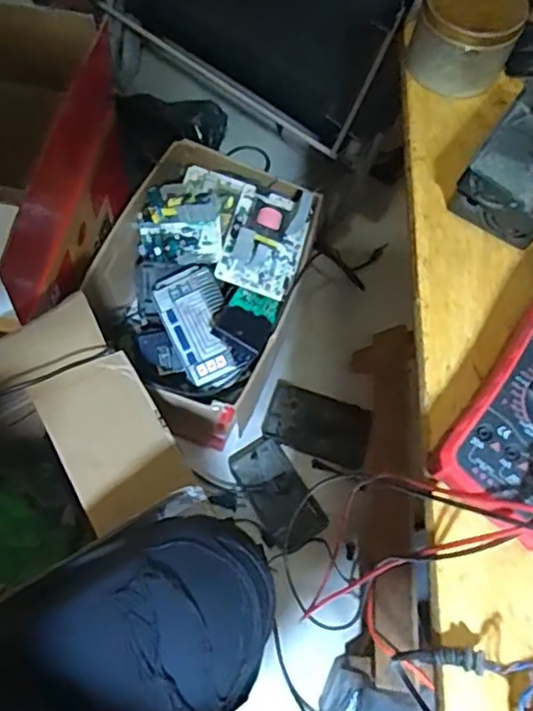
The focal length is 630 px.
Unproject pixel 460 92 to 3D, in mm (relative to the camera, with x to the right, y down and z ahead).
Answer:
(165, -225, 536)

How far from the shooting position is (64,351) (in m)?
0.650

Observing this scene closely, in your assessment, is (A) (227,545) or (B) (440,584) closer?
(B) (440,584)

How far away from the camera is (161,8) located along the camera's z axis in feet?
3.268

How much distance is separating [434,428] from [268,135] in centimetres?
90.3

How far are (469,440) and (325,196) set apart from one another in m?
0.636

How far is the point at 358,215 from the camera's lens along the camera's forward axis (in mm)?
1155

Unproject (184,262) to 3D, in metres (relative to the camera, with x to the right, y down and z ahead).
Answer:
(-0.118, -0.134, 0.888)

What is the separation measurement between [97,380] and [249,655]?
0.336m

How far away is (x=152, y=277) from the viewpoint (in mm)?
901

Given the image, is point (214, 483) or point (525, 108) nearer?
point (525, 108)

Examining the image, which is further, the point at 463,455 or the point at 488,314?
the point at 488,314

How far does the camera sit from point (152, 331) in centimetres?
89.1

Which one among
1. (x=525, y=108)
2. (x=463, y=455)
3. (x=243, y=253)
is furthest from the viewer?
(x=243, y=253)

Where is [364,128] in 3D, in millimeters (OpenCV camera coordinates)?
(138, -320, 880)

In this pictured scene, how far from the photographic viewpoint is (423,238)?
0.491m

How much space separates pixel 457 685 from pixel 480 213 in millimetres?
318

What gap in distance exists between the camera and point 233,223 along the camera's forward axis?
0.904 metres

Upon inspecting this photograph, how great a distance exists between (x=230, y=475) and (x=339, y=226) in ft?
1.640

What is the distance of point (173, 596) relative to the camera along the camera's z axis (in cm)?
43.1

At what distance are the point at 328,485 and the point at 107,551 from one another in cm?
50.8

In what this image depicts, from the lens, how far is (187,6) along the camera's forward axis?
0.987 m

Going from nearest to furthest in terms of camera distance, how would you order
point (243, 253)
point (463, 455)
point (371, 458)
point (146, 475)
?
point (463, 455) < point (146, 475) < point (243, 253) < point (371, 458)
